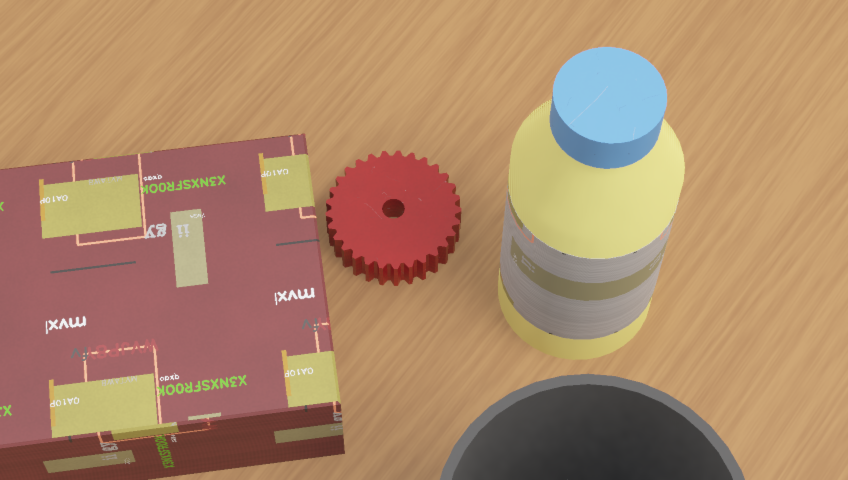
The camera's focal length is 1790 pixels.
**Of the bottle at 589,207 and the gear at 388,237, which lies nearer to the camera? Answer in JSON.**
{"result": "bottle"}

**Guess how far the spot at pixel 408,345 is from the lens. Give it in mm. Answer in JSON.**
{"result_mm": 562}

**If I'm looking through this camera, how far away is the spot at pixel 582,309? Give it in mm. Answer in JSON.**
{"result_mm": 528}

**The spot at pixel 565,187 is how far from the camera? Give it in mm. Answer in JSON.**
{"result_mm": 484}

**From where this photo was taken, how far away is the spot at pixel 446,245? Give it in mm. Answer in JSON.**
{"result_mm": 565}

